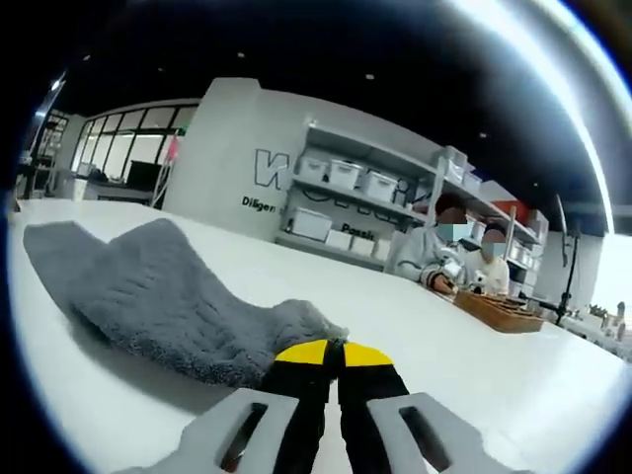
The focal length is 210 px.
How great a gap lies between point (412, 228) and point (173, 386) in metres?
2.838

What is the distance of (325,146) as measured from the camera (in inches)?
91.61

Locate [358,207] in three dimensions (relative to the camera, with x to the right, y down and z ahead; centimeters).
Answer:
(41.2, -47.8, 258.6)

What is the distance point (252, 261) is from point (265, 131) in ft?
8.185

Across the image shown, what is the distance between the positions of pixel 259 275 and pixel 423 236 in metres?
1.027

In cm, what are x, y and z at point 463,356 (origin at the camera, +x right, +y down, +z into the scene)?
(21.2, 17.1, 23.7)

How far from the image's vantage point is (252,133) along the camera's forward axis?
2.332 metres

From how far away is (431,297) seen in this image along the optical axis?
0.639 meters

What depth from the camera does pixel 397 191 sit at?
2644mm

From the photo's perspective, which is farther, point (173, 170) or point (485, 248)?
point (173, 170)

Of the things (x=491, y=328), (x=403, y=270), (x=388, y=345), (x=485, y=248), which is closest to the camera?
(x=388, y=345)

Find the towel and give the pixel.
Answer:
(158, 296)

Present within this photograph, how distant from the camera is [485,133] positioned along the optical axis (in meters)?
1.900

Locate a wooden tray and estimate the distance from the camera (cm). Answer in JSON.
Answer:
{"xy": [499, 310], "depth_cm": 41.2}

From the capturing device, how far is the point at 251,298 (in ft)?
0.925

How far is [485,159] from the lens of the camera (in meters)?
2.474

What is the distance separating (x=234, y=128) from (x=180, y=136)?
1.509m

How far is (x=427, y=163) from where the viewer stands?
2.634 meters

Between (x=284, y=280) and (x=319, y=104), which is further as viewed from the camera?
(x=319, y=104)
